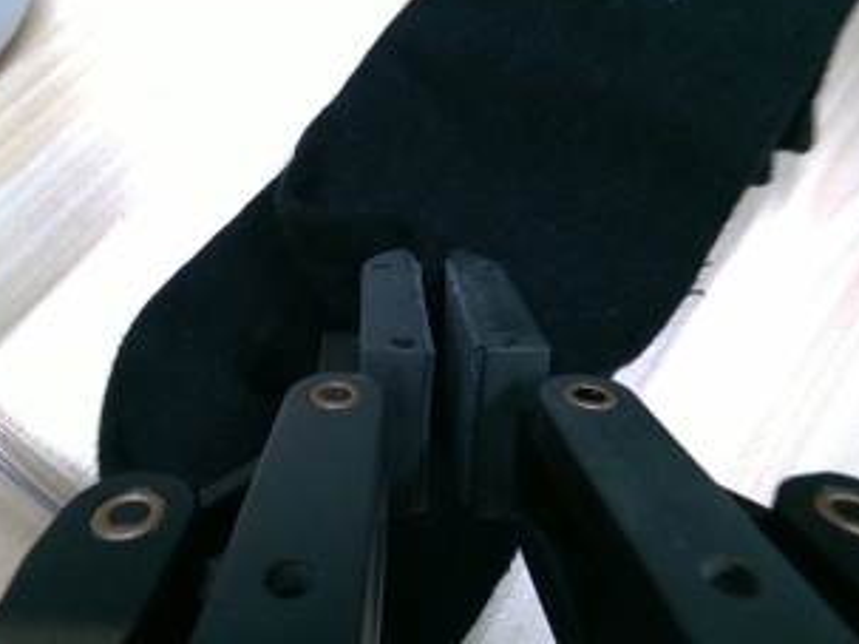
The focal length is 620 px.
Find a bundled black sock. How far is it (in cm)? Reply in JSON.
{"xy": [568, 109], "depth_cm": 13.0}
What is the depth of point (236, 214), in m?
0.126
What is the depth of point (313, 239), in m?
0.120
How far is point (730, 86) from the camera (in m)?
0.130
